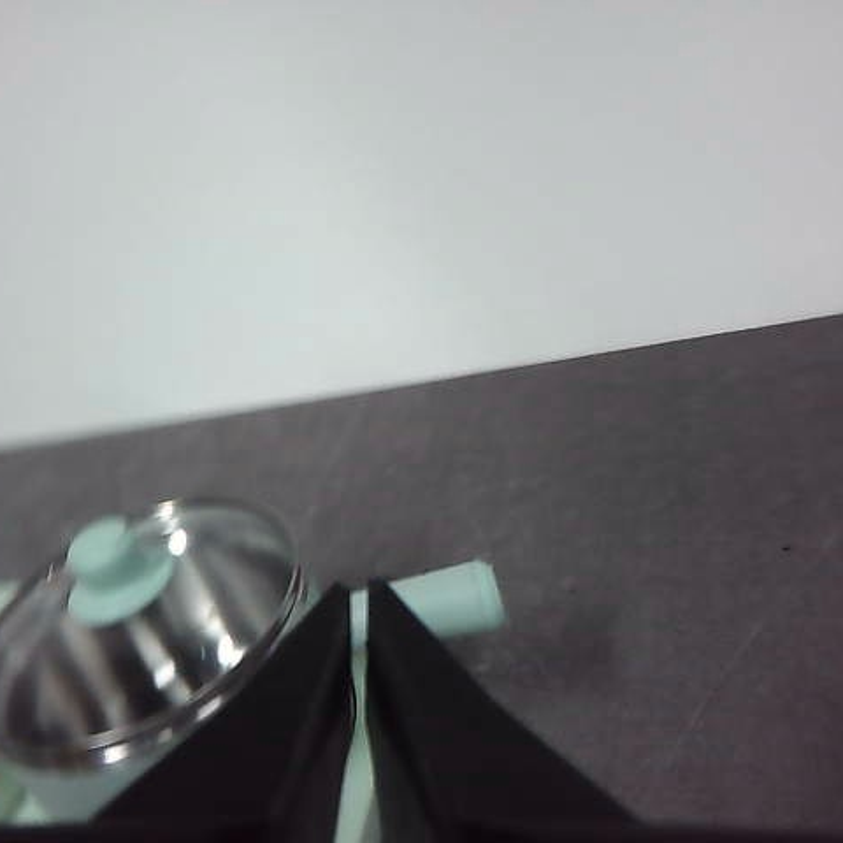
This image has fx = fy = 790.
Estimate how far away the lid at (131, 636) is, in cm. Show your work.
Physical size ≈ 14.9 cm
Endpoints: (9, 755), (260, 512)
Apparent size = sqrt((260 - 9)^2 + (755 - 512)^2) = 349 px
Depth = focal length * physical size / apparent size = 790 * 14.9 / 349 = 33.7 cm
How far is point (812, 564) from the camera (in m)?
0.454
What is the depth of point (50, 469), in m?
0.893
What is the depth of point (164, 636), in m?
0.344
